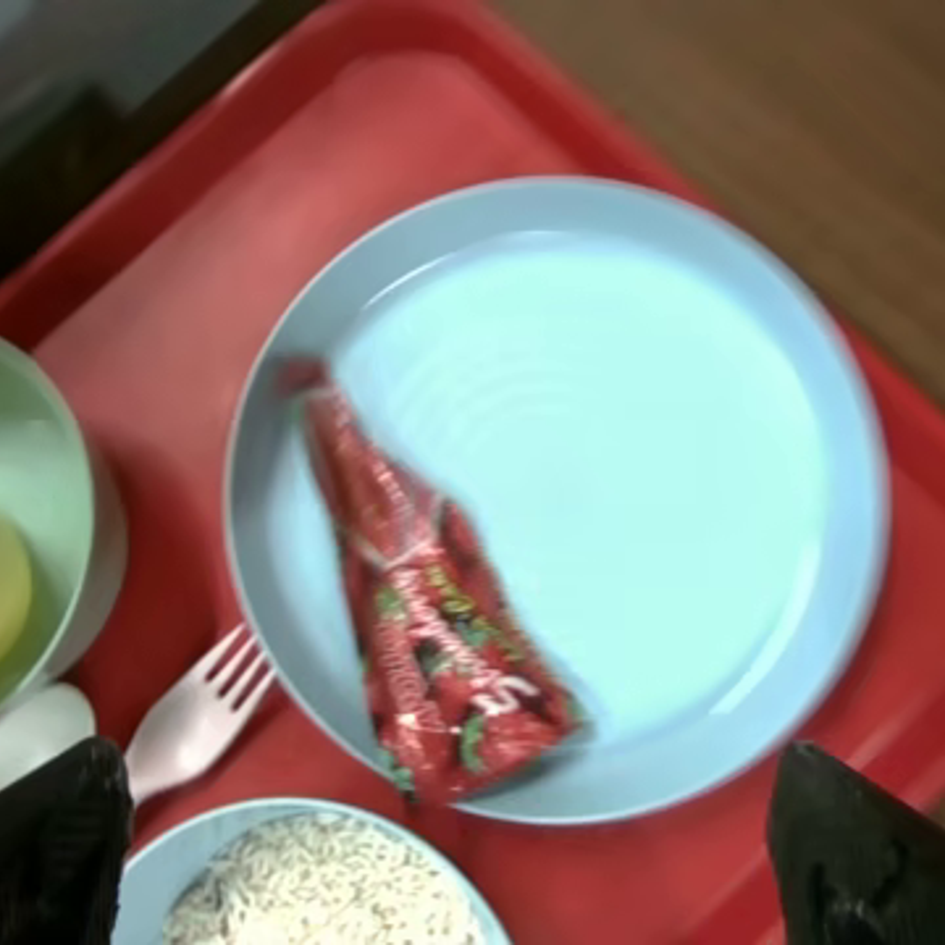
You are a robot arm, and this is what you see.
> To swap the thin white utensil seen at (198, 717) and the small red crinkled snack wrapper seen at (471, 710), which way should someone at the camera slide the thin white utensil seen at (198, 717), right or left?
right
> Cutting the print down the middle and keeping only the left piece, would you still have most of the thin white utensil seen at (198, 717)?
yes
